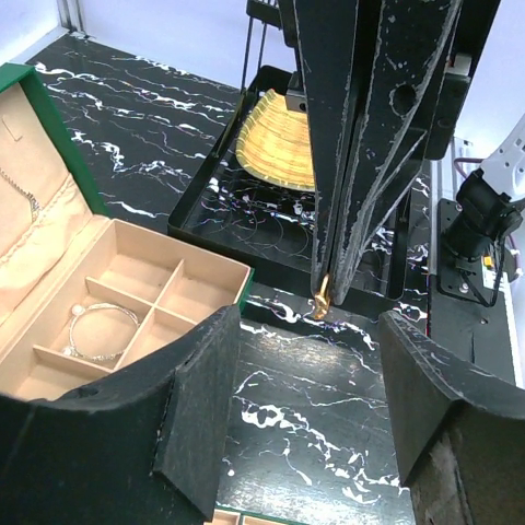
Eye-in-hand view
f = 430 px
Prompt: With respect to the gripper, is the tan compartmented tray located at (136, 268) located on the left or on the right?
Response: left

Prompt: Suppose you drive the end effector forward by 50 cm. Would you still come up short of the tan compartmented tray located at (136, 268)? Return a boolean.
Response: false

